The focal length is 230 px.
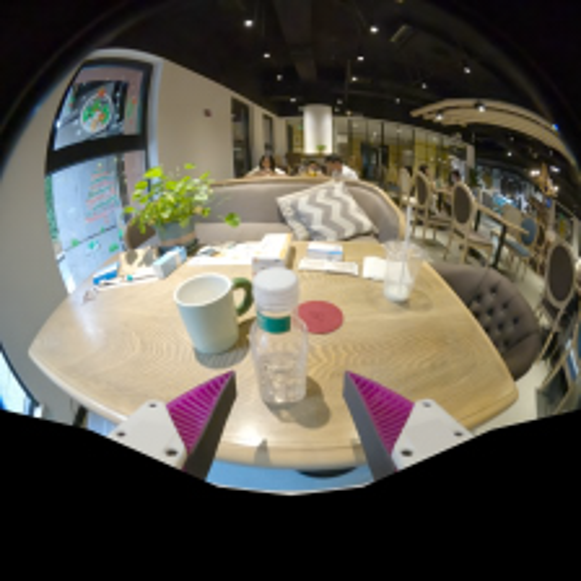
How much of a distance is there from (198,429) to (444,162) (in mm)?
7365

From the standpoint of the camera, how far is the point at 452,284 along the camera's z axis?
2.459 feet

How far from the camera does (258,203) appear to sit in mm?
1534

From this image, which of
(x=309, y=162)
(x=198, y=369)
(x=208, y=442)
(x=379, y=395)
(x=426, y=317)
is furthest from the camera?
(x=309, y=162)

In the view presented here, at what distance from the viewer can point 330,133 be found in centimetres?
420.0

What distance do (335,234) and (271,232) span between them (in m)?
0.416

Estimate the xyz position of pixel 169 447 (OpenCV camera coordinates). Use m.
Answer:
(-0.048, 0.063, 0.063)

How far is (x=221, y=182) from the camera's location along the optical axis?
153.6 centimetres

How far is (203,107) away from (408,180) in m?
3.369

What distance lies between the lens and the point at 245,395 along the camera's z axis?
265 mm

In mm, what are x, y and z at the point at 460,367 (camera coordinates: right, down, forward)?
(274, 125, 272)

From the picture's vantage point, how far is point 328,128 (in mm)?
4140

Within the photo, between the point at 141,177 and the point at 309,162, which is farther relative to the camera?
the point at 309,162

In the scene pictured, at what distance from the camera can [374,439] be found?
3.18 inches

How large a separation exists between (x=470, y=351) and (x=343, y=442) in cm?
28.2

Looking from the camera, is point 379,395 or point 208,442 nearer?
point 208,442

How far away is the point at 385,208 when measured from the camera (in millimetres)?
1216

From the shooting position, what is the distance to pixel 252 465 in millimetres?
194

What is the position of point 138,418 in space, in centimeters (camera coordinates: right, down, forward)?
(-7.3, 6.2, 7.6)

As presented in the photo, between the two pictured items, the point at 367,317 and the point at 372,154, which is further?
the point at 372,154

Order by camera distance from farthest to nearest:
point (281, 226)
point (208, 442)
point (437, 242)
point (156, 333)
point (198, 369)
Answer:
point (437, 242) → point (281, 226) → point (156, 333) → point (198, 369) → point (208, 442)

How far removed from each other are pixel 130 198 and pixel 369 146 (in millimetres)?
5911

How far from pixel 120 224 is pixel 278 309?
1874mm
